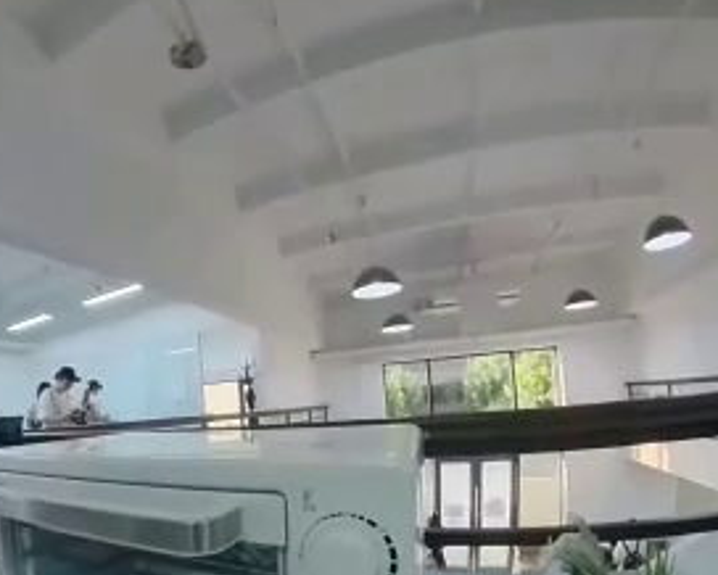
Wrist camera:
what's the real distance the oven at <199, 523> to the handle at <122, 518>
About 0.2 ft apart.
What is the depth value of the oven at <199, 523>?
Approximately 0.6 ft.
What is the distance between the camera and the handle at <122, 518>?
About 0.6 ft.
